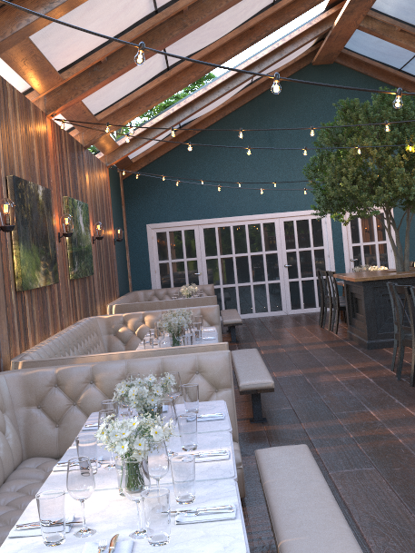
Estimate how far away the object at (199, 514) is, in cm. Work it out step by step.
Opposite edges: (173, 517), (236, 511)
True size ≈ 21.3 cm
Size in the image = √((236 − 173)² + (517 − 511)²) = 63 px
Focal length ≈ 800 px
Distance from the camera = focal length × true size ÷ size in the image = 800 × 21.3 ÷ 63 = 270.5 cm
